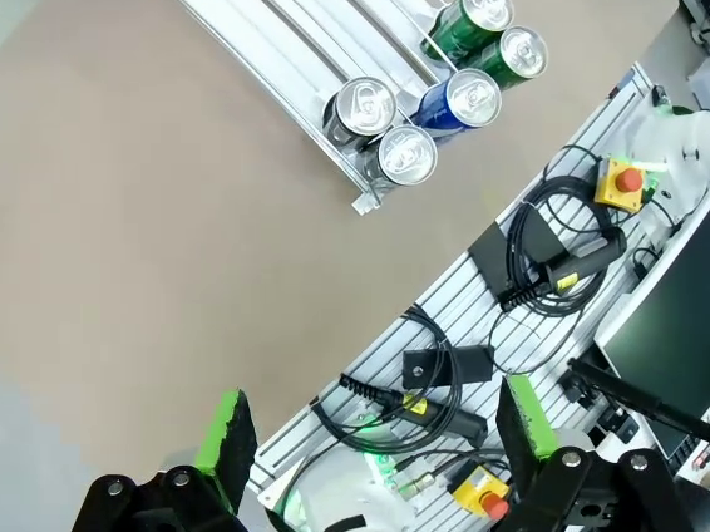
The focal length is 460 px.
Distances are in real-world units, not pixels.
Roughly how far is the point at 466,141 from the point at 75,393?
0.564 m

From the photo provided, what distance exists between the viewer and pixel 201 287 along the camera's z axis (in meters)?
0.483

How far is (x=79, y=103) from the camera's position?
42.7 centimetres

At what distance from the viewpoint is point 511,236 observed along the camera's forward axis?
68.5cm

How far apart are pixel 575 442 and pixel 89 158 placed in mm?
516

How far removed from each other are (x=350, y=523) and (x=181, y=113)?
1.730 feet

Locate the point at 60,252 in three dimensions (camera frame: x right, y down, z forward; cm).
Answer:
(-33.7, -1.6, 44.7)

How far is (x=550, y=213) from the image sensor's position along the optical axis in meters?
0.701

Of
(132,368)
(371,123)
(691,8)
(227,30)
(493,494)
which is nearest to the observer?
(371,123)

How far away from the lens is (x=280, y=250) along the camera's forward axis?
0.492m

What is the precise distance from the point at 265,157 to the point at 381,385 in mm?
401

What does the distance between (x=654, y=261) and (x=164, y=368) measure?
0.851m

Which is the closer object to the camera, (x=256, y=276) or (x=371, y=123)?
(x=371, y=123)

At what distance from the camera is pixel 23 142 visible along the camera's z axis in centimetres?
42.0

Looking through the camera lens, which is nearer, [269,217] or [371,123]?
[371,123]

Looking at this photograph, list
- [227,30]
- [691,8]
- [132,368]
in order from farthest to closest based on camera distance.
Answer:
1. [691,8]
2. [132,368]
3. [227,30]

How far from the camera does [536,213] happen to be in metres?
0.683

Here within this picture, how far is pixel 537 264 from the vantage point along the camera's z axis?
27.37 inches

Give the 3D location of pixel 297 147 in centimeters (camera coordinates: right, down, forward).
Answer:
(-6.1, -12.8, 47.9)

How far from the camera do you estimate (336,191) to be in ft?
1.620

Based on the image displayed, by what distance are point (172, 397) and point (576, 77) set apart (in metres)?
0.657

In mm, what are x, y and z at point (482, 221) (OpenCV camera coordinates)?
(152, -53, 529)
